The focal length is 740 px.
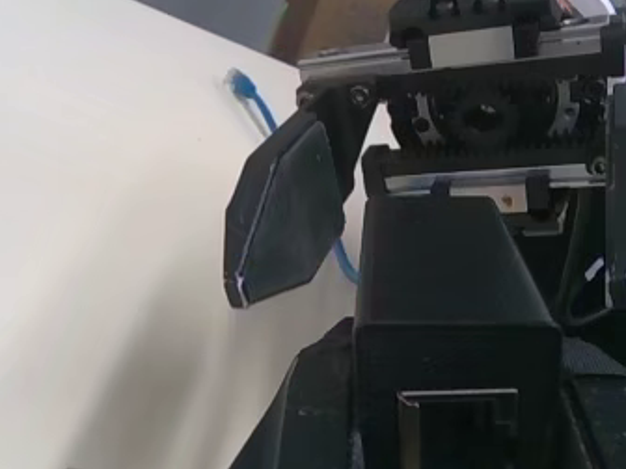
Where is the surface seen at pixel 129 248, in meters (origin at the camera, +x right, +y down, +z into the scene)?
(-0.072, 0.006, 0.301)

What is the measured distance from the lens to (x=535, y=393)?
7.0 centimetres

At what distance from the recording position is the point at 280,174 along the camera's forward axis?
0.14 meters

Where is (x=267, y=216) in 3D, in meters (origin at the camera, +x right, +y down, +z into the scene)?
(-0.008, -0.003, 0.130)

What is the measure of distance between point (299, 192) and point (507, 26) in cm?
5.6

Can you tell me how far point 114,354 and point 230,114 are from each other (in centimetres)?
25.9

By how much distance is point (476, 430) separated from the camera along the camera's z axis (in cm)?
7.1

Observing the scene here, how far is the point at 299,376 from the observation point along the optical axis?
0.08m

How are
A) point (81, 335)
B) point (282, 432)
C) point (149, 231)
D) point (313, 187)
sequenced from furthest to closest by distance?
point (149, 231) > point (81, 335) > point (313, 187) > point (282, 432)

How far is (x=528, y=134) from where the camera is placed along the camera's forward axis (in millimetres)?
164

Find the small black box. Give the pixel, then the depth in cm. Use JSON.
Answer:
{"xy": [453, 313], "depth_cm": 7.2}

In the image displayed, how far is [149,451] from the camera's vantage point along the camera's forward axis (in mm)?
214

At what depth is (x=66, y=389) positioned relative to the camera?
224 millimetres

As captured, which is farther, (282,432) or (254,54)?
(254,54)

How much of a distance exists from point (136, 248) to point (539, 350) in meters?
0.25

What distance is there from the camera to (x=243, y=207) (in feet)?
0.42

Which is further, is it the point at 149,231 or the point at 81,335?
the point at 149,231
